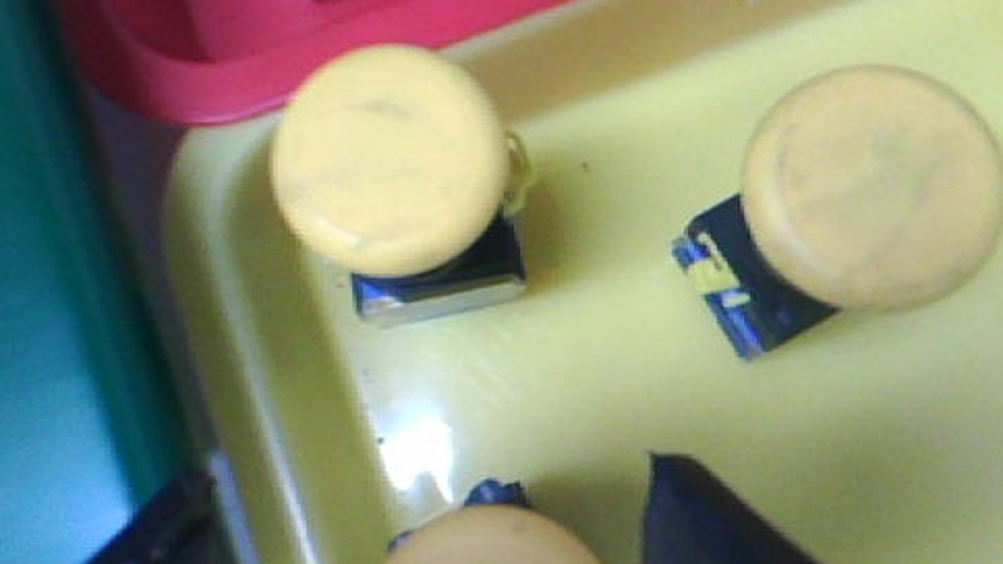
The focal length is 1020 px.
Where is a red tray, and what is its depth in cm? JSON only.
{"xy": [193, 23], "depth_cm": 25.1}
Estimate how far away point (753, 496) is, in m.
0.219
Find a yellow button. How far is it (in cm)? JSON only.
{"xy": [875, 175], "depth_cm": 15.4}
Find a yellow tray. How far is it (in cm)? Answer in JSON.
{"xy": [916, 444], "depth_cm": 21.8}
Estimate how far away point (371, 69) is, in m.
0.164
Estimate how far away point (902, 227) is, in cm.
15.2
